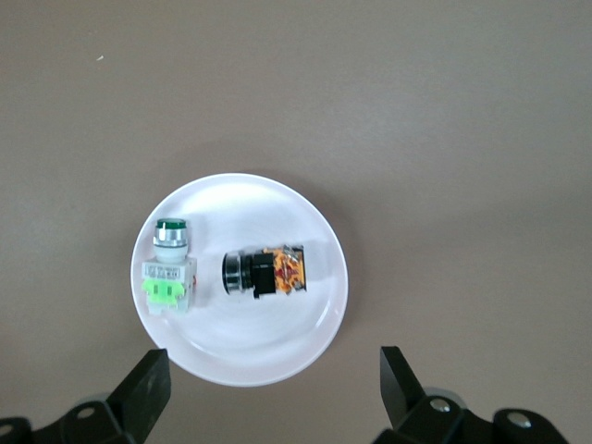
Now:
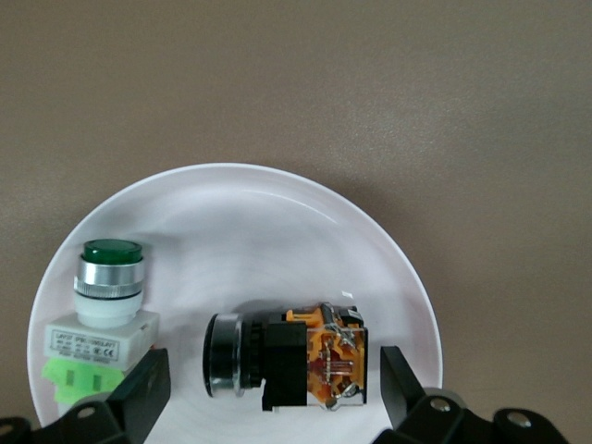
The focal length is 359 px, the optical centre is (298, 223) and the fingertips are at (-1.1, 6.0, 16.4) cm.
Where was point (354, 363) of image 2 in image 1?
[298, 270]
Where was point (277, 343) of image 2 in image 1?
[258, 264]
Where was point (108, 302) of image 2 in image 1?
[172, 249]
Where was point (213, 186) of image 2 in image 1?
[221, 186]
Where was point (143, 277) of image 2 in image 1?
[188, 237]
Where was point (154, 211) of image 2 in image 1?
[190, 201]
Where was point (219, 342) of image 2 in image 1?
[229, 267]
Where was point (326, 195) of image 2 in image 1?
[282, 188]
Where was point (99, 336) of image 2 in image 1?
[169, 266]
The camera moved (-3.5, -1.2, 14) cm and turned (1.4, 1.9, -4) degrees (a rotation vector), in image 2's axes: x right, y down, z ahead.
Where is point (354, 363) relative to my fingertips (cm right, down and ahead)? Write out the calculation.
Same point in image 1: (298, 270)
Lens distortion: small
Without the rotation = (298, 270) rotated by (-1.4, -1.9, 4) degrees = (282, 278)
Shift in y = 278 - 363 = -85 px
Pixels from centre = 278 - 223 = 55 px
Depth = (focal length * move down - pixels from centre * move ahead) / shift = (359 * (-1.2) - 55 * 14) / (-85) = (-430.8 - 770) / (-85) = -1200.8 / (-85) = 14.1 cm
Right of the camera = (x - centre x) * depth / focal length = (354 - 298) * 14.1 / 359 = 2.2 cm
Down from the camera = (y - centre y) * depth / focal length = (363 - 223) * 14.1 / 359 = 5.5 cm
From the fingertips = (right, down, depth) - fingertips = (2.2, 5.5, 14.1) - (-1.1, 6.0, 16.4) = (3.3, -0.5, -2.3) cm
Between the fingers? maybe
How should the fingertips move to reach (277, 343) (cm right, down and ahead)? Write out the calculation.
Same point in image 1: (258, 264)
Lens distortion: small
Without the rotation = (258, 264) rotated by (-1.4, -1.9, 4) degrees = (243, 270)
Shift in y = 270 - 343 = -73 px
Pixels from centre = 270 - 223 = 47 px
Depth = (focal length * move down - pixels from centre * move ahead) / shift = (359 * (-1.2) - 47 * 14) / (-73) = (-430.8 - 658) / (-73) = -1088.8 / (-73) = 14.9 cm
Right of the camera = (x - centre x) * depth / focal length = (277 - 298) * 14.9 / 359 = -0.9 cm
Down from the camera = (y - centre y) * depth / focal length = (343 - 223) * 14.9 / 359 = 5.0 cm
From the fingertips = (right, down, depth) - fingertips = (-0.9, 5.0, 14.9) - (-1.1, 6.0, 16.4) = (0.2, -1.0, -1.5) cm
Between the fingers? maybe
